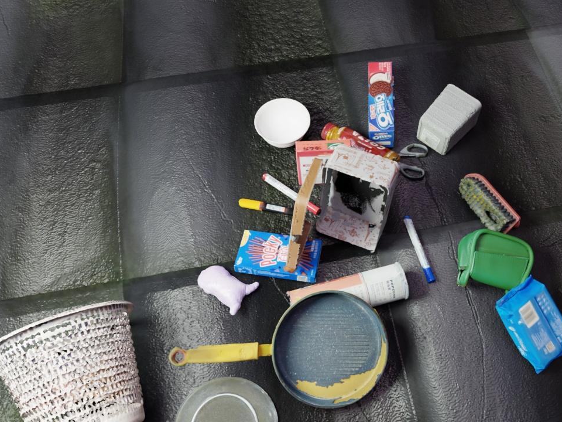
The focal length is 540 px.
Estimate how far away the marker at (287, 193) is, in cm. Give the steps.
Edges: (262, 174), (319, 212)
Real size across the view ≈ 14.2 cm
Size in the image = sqrt((319 - 262)^2 + (212 - 174)^2) = 69 px
Distance = focal length * real size / size in the image = 540 * 14.2 / 69 = 111.1 cm
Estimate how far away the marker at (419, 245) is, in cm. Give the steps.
Edges: (405, 216), (432, 282)
Real size across the view ≈ 14.1 cm
Size in the image = sqrt((432 - 405)^2 + (282 - 216)^2) = 71 px
Distance = focal length * real size / size in the image = 540 * 14.1 / 71 = 107.2 cm
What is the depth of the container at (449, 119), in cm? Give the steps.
Edges: (469, 94), (427, 145)
Real size across the view ≈ 14.4 cm
Size in the image = sqrt((469 - 427)^2 + (145 - 94)^2) = 66 px
Distance = focal length * real size / size in the image = 540 * 14.4 / 66 = 117.8 cm
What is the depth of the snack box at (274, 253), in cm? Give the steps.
Edges: (238, 250), (319, 261)
Real size across the view ≈ 15.8 cm
Size in the image = sqrt((319 - 238)^2 + (261 - 250)^2) = 82 px
Distance = focal length * real size / size in the image = 540 * 15.8 / 82 = 104.0 cm
